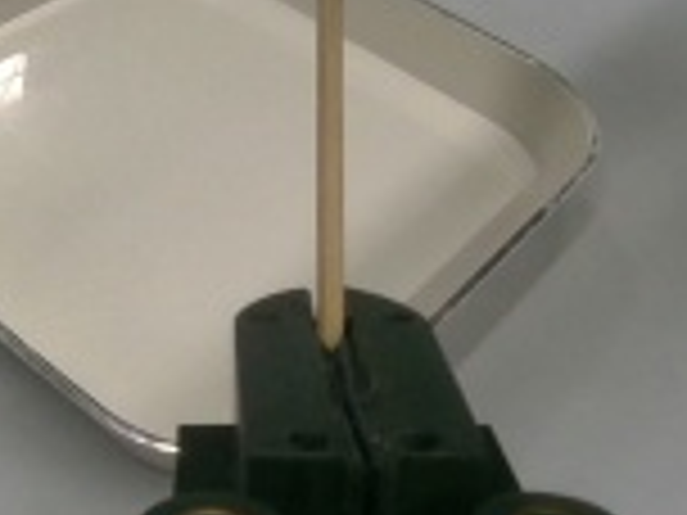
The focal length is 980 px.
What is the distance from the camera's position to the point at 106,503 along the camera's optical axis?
0.547ft

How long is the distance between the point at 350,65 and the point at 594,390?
0.363ft

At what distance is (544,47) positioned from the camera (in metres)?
0.297

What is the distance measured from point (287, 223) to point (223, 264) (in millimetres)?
20

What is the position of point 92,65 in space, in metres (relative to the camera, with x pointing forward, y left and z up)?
(0.248, 0.064, 0.049)

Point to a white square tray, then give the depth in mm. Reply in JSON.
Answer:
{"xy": [128, 155], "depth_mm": 227}

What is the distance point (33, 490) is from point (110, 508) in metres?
0.014

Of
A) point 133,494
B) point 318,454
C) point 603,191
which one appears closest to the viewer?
point 318,454

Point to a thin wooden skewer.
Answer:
[327, 142]

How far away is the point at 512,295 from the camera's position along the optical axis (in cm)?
22.4

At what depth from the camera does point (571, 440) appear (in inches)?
7.83

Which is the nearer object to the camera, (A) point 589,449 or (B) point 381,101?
(A) point 589,449

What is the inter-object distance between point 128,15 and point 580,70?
0.421 feet

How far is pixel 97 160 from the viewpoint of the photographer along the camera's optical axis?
224 millimetres

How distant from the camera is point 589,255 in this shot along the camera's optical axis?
23.8 centimetres

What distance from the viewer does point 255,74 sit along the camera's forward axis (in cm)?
25.8

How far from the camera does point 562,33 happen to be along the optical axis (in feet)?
0.996

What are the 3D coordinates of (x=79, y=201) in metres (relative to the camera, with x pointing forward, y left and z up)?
(0.214, 0.059, 0.013)

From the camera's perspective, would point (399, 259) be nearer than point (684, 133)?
Yes
